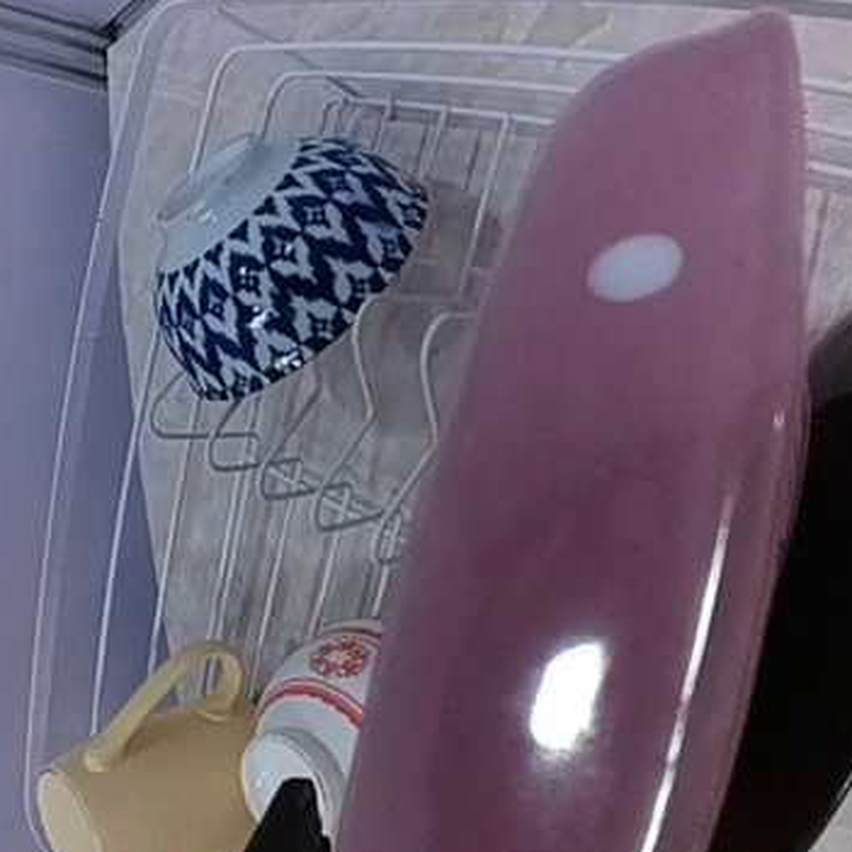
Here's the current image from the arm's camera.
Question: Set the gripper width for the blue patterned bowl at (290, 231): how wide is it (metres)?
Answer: 0.099 m

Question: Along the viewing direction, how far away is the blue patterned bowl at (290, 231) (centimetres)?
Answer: 27.2 cm

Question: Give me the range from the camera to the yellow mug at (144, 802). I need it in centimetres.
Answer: 32.3 cm

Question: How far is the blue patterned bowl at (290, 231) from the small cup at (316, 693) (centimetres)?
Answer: 17.1 cm

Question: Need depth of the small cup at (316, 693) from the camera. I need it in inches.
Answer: 12.3 in

